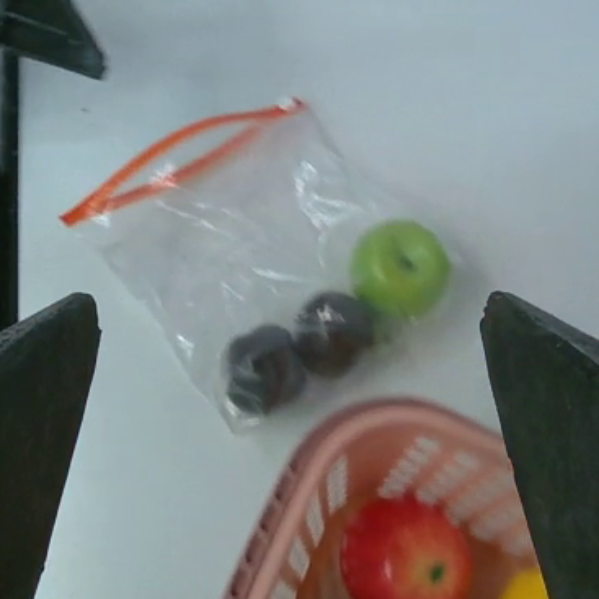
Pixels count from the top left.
### State which side of the image the red apple should be moved toward to align with the gripper.
(A) left
(B) right
(A) left

### The red apple is staying where it is; to get the bag near (211, 235) there, must it go farther from the camera or closer to it?
(A) farther
(B) closer
(B) closer

### In the displayed image, does the bag near (211, 235) lie down or up relative to the red apple?
(A) down
(B) up
(B) up

### Which direction, right or left, gets the bag near (211, 235) over to the red apple?
(A) right
(B) left
(A) right

